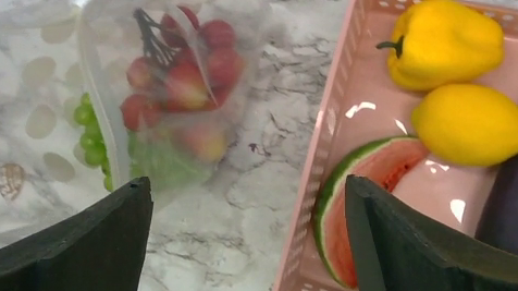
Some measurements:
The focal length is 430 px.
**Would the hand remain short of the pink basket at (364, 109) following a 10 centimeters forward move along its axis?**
Yes.

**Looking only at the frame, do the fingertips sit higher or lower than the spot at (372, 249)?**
Higher.

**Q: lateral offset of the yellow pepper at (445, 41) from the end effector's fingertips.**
14.9 centimeters right.

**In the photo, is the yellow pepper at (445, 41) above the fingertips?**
Yes.

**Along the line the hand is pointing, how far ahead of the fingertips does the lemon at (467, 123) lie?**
Approximately 13.9 centimeters.

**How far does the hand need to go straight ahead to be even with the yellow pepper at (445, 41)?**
Approximately 19.0 centimeters.

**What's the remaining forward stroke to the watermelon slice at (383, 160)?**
Approximately 14.2 centimeters.

